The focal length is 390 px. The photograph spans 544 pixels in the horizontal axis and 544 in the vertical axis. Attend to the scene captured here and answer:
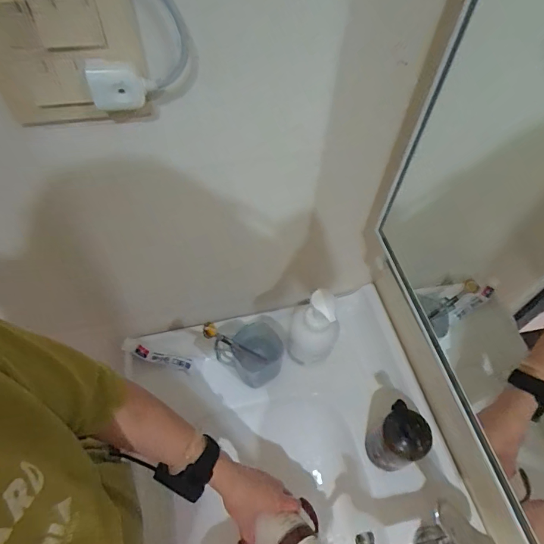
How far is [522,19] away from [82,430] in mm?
596

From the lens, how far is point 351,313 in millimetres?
711

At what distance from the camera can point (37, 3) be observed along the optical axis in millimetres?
283

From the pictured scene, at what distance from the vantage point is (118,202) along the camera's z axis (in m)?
0.474

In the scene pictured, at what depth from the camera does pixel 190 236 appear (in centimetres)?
56.2

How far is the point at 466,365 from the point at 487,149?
419 mm

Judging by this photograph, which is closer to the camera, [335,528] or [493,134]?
[493,134]

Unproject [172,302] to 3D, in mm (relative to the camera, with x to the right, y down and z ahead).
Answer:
(-171, 51, 662)

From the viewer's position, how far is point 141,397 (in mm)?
443

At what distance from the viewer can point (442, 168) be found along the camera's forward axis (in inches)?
19.90

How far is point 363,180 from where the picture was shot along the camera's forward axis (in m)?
0.506

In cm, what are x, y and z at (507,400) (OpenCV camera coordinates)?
(35.5, 19.3, 58.2)

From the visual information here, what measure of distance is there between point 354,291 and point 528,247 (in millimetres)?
332

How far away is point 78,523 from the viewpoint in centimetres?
32.6

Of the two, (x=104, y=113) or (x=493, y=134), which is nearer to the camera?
(x=104, y=113)

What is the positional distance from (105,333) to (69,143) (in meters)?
0.366

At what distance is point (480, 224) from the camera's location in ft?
2.155

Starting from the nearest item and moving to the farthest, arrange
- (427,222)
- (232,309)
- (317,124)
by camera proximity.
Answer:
(317,124) → (427,222) → (232,309)

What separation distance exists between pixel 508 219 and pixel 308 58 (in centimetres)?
48.3

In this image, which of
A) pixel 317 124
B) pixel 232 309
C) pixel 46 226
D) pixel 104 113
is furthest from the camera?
pixel 232 309

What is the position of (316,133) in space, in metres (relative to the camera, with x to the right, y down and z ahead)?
(0.052, -0.162, 0.450)

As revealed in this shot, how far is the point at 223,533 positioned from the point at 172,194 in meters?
0.524

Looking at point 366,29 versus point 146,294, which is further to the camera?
point 146,294
